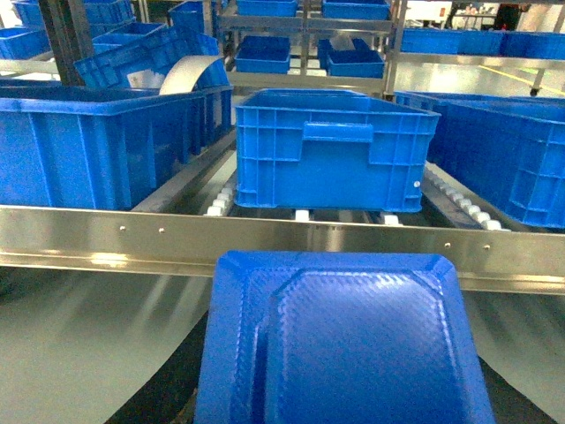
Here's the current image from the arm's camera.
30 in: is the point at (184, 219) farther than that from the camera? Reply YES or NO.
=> NO
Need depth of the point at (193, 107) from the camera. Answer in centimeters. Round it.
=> Relative to the camera, the point at (193, 107) sits at a depth of 85 cm.
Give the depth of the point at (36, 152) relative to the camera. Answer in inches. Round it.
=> Along the camera's viewing axis, the point at (36, 152) is 18 in out.
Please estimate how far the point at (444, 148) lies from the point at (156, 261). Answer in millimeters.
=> The vector from the point at (444, 148) to the point at (156, 261) has a length of 730 mm.
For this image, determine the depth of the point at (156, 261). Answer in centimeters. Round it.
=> The range from the camera to the point at (156, 261) is 53 cm.
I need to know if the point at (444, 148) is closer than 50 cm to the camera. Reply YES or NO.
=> NO
